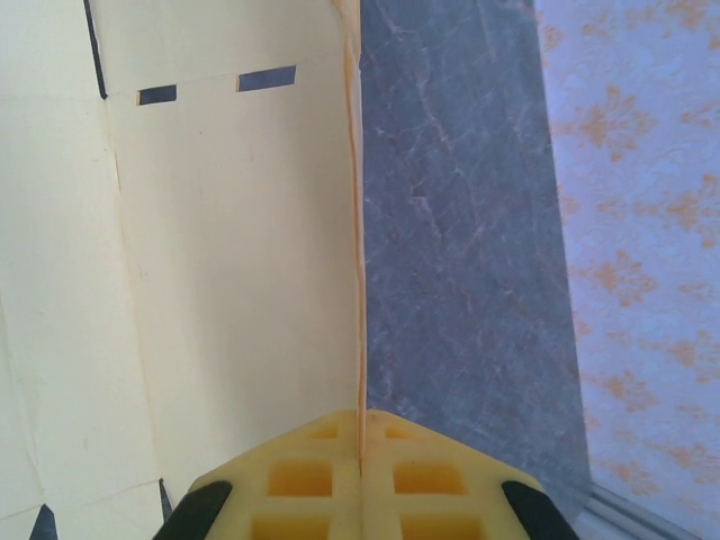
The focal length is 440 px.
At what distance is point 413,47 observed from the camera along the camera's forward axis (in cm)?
24.7

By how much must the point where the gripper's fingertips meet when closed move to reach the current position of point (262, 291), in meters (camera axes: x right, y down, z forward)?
(-0.044, -0.024, 0.094)

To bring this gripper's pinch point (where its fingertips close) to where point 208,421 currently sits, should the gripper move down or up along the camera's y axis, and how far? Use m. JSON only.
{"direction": "down", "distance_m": 0.031}

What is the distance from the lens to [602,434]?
1.714 feet

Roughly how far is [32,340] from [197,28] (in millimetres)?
122

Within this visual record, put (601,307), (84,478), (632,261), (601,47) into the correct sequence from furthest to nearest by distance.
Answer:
(601,307)
(632,261)
(601,47)
(84,478)

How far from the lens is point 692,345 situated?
385mm

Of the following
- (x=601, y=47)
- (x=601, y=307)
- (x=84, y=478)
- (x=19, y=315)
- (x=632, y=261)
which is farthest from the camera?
(x=601, y=307)

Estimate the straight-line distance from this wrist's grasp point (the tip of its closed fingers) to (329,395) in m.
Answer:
0.114

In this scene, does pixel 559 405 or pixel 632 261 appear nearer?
pixel 632 261

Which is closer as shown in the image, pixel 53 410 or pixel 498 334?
pixel 53 410

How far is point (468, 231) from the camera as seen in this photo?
1.003 feet

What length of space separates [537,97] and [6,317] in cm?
34.3

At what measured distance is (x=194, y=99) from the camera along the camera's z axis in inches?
6.53

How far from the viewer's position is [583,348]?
47.3 cm

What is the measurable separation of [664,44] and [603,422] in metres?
0.405

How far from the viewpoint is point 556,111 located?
0.363 m

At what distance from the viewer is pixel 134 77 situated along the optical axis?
6.04 inches

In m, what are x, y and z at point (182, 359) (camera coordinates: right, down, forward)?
(-0.074, 0.038, 0.178)

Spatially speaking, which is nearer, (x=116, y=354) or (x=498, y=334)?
(x=116, y=354)

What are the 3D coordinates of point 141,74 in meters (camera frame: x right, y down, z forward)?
(-0.079, -0.068, 0.154)

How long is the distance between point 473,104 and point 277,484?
27.1 centimetres

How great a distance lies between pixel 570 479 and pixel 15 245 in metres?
0.560

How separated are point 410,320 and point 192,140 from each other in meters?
0.170

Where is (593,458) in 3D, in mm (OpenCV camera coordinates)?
(289, 243, 551)

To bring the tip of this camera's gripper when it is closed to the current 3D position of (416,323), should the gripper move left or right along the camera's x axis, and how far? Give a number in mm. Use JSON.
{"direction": "right", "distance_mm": 34}

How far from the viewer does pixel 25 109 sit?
133 millimetres
